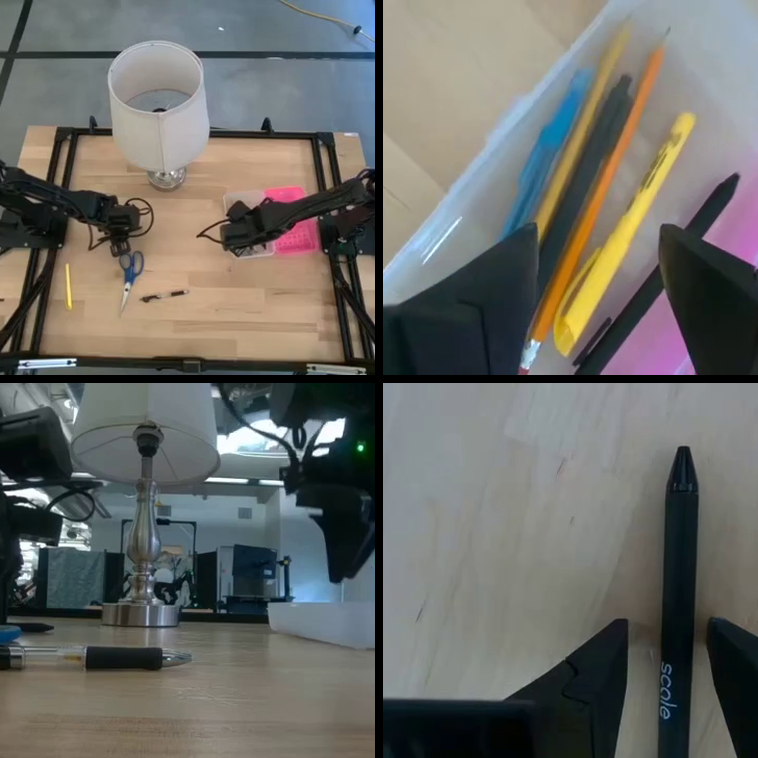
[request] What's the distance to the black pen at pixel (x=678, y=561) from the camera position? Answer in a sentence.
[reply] Measured from the camera, the black pen at pixel (x=678, y=561) is 0.102 m away.
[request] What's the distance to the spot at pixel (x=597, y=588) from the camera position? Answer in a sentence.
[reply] Measured from the camera, the spot at pixel (x=597, y=588) is 0.117 m away.
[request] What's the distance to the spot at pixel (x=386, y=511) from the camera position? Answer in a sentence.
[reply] Measured from the camera, the spot at pixel (x=386, y=511) is 0.128 m away.
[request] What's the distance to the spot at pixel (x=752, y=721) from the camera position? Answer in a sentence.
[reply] Measured from the camera, the spot at pixel (x=752, y=721) is 0.057 m away.
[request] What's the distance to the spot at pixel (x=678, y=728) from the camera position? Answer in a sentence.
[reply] Measured from the camera, the spot at pixel (x=678, y=728) is 0.107 m away.
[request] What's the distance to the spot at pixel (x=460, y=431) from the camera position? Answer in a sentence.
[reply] Measured from the camera, the spot at pixel (x=460, y=431) is 0.122 m away.
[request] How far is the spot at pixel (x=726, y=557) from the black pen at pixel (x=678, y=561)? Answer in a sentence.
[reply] The 3D distance between the spot at pixel (x=726, y=557) and the black pen at pixel (x=678, y=561) comes to 0.020 m.
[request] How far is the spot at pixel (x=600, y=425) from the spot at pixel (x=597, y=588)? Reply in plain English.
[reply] Straight-line distance, the spot at pixel (x=600, y=425) to the spot at pixel (x=597, y=588): 0.055 m.
